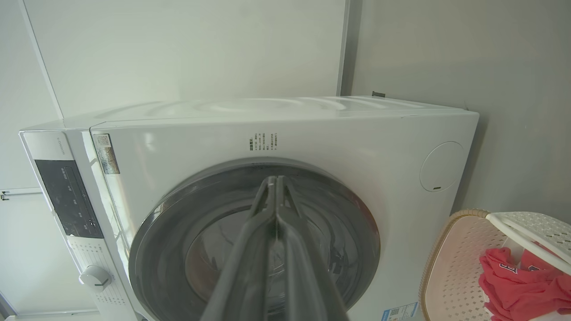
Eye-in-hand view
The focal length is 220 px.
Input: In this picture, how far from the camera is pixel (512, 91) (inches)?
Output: Estimated at 15.3in.
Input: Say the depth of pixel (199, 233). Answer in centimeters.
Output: I'd estimate 41.9cm.
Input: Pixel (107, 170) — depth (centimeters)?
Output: About 35.8cm.
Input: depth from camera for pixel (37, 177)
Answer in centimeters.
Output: Maybe 37.1cm.
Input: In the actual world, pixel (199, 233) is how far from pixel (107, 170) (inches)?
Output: Roughly 7.3in.
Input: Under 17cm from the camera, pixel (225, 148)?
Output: no
